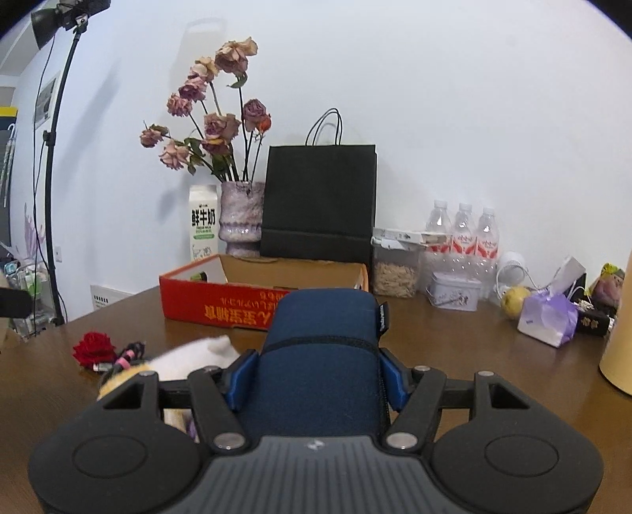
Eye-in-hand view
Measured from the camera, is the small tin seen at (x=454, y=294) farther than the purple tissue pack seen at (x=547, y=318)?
Yep.

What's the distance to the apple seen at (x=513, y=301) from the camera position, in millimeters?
491 millimeters.

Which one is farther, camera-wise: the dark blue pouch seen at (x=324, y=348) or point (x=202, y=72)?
Point (x=202, y=72).

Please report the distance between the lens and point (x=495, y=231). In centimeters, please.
59.3 centimeters.

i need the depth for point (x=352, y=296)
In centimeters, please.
16.0 centimeters.

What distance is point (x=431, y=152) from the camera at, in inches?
24.5 inches.

